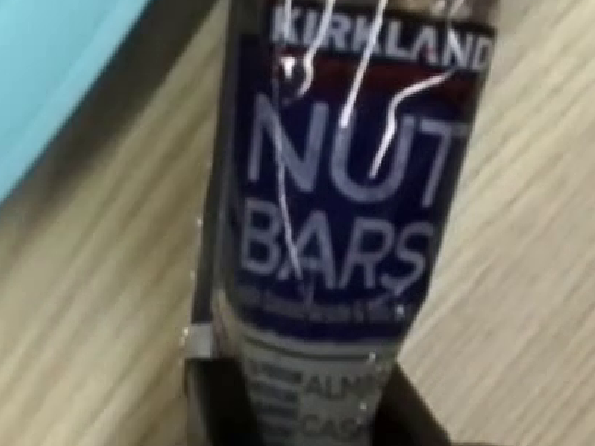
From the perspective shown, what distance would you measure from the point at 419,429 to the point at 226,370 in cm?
2.8

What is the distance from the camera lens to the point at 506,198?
0.208 metres

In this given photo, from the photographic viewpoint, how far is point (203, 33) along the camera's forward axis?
0.188 meters

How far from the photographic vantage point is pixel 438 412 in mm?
219

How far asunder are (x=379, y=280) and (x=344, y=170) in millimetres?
16

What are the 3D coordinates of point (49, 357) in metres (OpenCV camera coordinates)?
(-0.047, 0.025, 0.199)

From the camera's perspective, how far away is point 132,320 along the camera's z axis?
20.0 centimetres

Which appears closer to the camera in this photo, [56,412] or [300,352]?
[300,352]

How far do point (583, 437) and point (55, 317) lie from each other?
0.110 m

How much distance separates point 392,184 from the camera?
143 mm

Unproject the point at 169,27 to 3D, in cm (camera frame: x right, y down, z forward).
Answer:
(-2.2, -3.4, 18.6)

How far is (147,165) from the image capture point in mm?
192

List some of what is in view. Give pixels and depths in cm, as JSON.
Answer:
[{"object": "Kirkland nut bar", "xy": [350, 151], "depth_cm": 14.1}]

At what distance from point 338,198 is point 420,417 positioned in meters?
0.033

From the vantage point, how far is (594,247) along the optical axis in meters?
0.215

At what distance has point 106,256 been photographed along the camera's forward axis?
0.196 m
